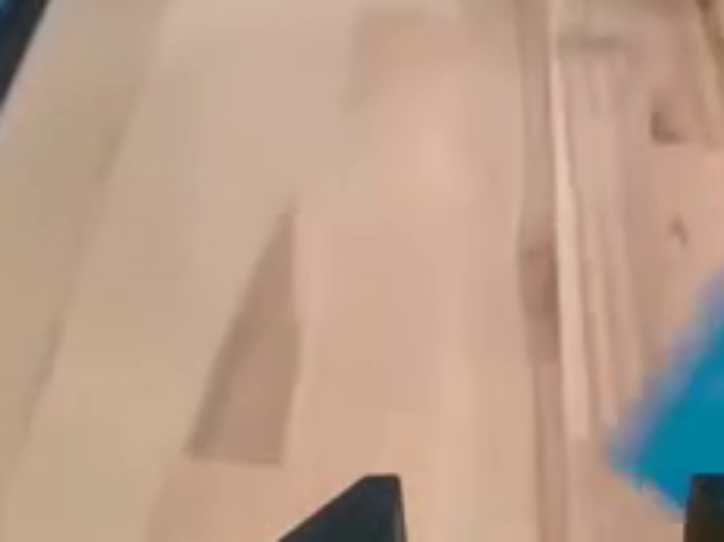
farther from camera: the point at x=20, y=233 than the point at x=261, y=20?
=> No.
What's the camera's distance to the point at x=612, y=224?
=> Roughly 40.5 centimetres.
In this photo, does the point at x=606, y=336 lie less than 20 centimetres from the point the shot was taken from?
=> No.
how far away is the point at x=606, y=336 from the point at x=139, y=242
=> Roughly 17.7 centimetres.
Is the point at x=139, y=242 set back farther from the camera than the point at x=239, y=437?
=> Yes.
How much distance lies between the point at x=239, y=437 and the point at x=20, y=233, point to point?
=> Roughly 12.2 centimetres.
